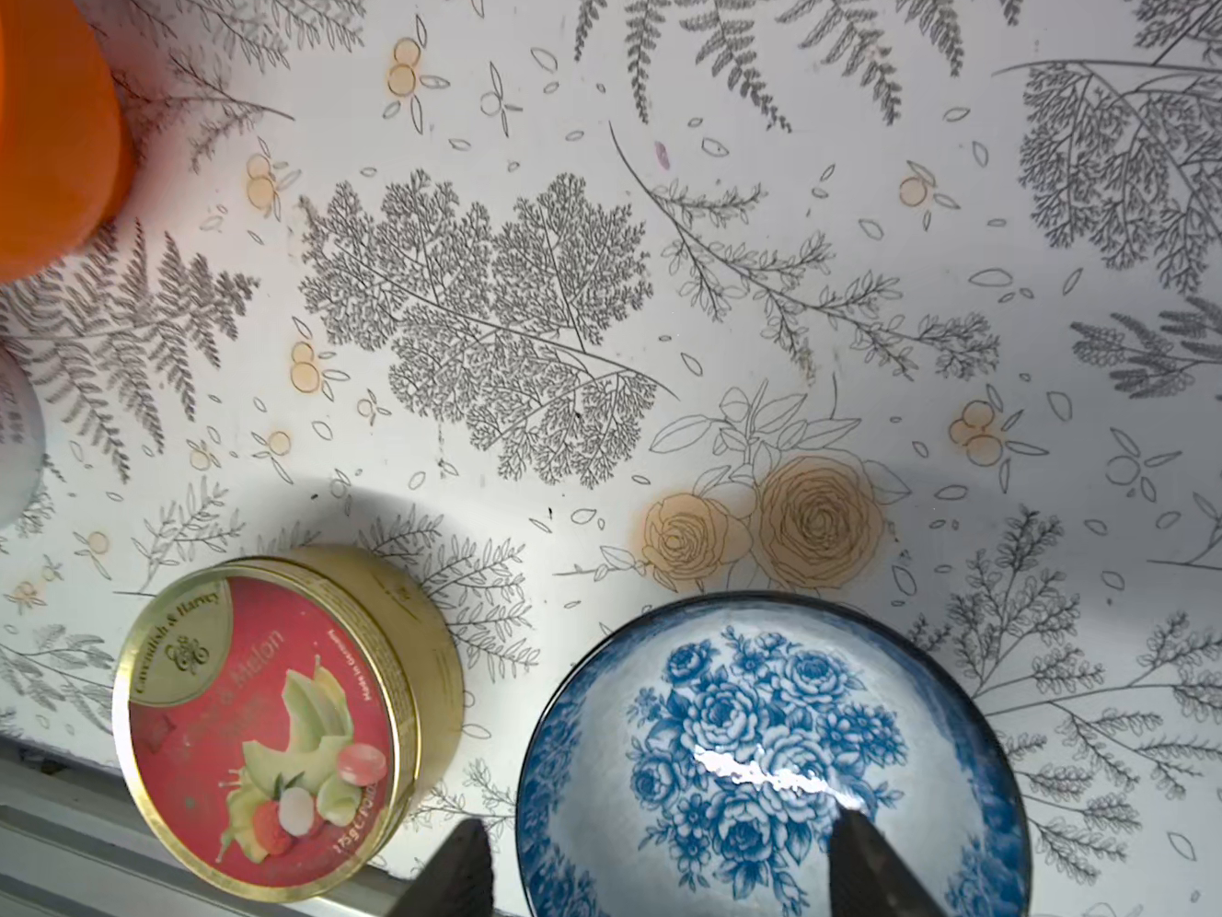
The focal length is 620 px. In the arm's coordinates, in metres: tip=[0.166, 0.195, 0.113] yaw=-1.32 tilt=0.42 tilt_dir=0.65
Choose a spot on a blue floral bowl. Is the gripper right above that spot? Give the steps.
Blue floral bowl: pixel (753, 709)
Spot straight below the gripper: (711, 655)
Offset right in the image ≈ 0.012 m
Offset up in the image ≈ -0.018 m
Image right, in the arm's axes = (cos(yaw), sin(yaw)) = (cos(-1.32), sin(-1.32)) = (0.248, -0.969)
Image up, in the arm's axes = (-sin(yaw), cos(yaw)) = (0.969, 0.248)
Move = offset right × image right + offset up × image up = 0.012 × (0.248, -0.969) + (-0.018) × (0.969, 0.248) = (-0.014, -0.016) m
Target = tip + move = (0.166, 0.195) + (-0.014, -0.016) = (0.152, 0.179) m
Distance to move = √((-0.014)² + (-0.016)²) = 0.021 m
Lined up (within 0.02 m)? 0.021 ≥ 0.02, so no
